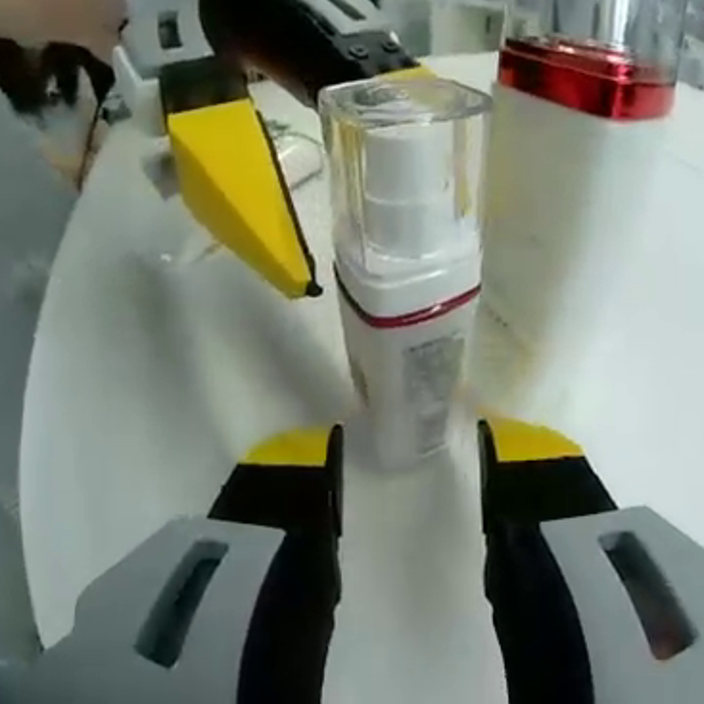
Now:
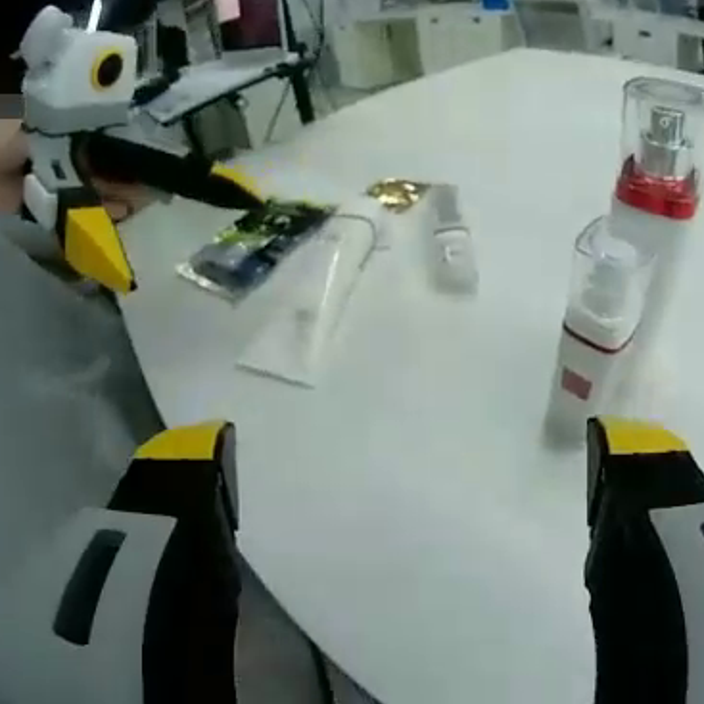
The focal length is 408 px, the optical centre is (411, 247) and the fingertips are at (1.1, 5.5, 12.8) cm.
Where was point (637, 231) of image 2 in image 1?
[528, 133]
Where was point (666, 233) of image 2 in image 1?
[578, 137]
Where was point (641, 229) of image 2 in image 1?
[535, 130]
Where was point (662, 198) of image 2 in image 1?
[572, 72]
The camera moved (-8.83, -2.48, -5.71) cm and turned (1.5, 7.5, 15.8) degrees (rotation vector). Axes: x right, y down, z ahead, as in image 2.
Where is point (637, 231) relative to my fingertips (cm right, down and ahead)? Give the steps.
Match in image 1: (528, 133)
Lens distortion: too large to triangulate
Depth ~ 15.4 cm
Right of the camera ~ 9.6 cm
Down from the camera ~ -0.7 cm
Offset = (right, down, depth) - fingertips = (9.6, -0.7, 15.4) - (1.1, 5.5, 12.8) = (8.5, -6.2, 2.6) cm
If I closed now, would that point be between the fingertips? no
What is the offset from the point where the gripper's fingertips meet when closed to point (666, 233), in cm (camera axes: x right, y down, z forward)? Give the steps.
Match in image 1: (578, 137)
Lens distortion: too large to triangulate
Depth ~ 14.5 cm
Right of the camera ~ 10.6 cm
Down from the camera ~ -0.6 cm
Offset = (right, down, depth) - fingertips = (10.6, -0.6, 14.5) - (1.1, 5.5, 12.8) = (9.5, -6.1, 1.7) cm
If I closed now, would that point be between the fingertips? no
